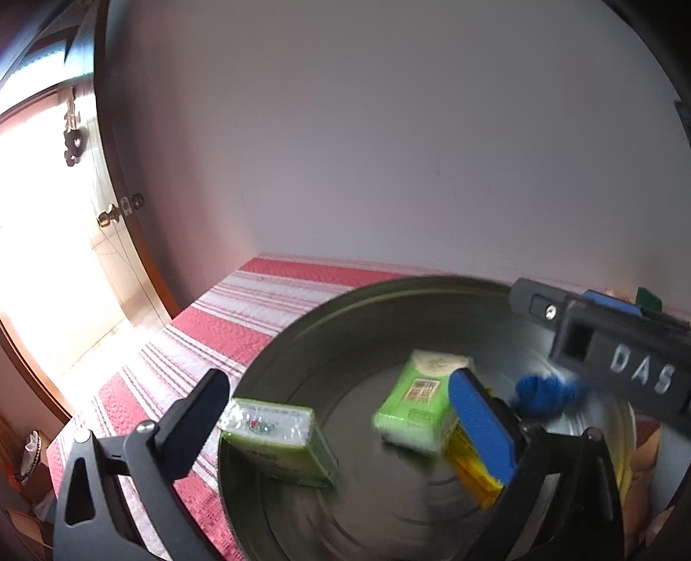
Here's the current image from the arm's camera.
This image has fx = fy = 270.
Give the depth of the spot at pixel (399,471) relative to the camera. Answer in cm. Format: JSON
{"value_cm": 15.1}
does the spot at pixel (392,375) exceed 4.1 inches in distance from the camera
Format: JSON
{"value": true}
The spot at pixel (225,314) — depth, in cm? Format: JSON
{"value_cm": 36.7}
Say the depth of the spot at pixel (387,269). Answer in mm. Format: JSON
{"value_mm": 392}
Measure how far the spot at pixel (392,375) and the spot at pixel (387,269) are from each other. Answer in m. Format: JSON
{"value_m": 0.200}
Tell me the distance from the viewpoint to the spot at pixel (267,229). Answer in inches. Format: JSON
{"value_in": 19.7}
